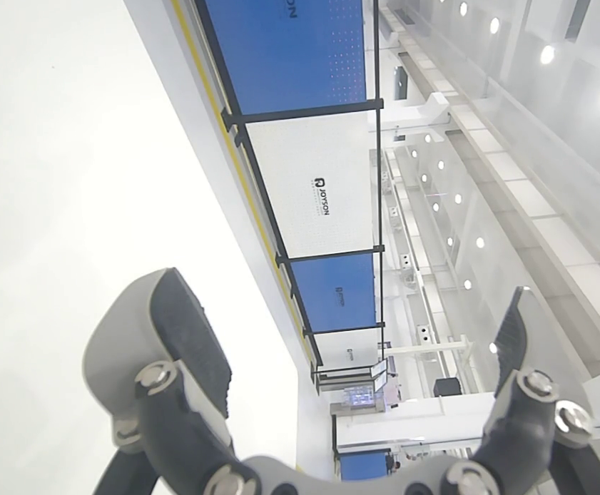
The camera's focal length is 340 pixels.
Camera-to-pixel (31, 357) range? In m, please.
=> 0.22
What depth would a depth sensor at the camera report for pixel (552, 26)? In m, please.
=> 3.84
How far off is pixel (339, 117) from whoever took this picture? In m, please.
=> 1.93
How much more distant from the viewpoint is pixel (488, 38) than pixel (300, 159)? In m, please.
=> 2.95
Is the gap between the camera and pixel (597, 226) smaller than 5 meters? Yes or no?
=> Yes
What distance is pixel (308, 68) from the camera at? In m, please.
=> 2.11
